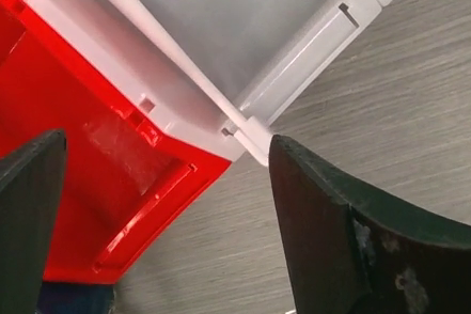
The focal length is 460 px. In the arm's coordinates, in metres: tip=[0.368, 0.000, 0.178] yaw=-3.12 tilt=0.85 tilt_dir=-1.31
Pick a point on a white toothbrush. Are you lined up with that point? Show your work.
White toothbrush: at (254, 136)
Going straight down, the gripper lands at: (222, 107)
Offset right in the picture ≈ 0.019 m
Offset up in the picture ≈ -0.014 m
Picture right, in the arm's axes = (cos(yaw), sin(yaw)) = (cos(-3.12), sin(-3.12)) = (-1.000, -0.022)
Picture up, in the arm's axes = (-sin(yaw), cos(yaw)) = (0.022, -1.000)
Move = offset right × picture right + offset up × picture up = 0.019 × (-1.000, -0.022) + (-0.014) × (0.022, -1.000) = (-0.019, 0.014) m
New position = tip + move = (0.368, 0.000) + (-0.019, 0.014) = (0.349, 0.014) m
Length of the move = √((-0.019)² + 0.014²) = 0.024 m
Lined up (within 0.02 m)? 0.024 ≥ 0.02, so no
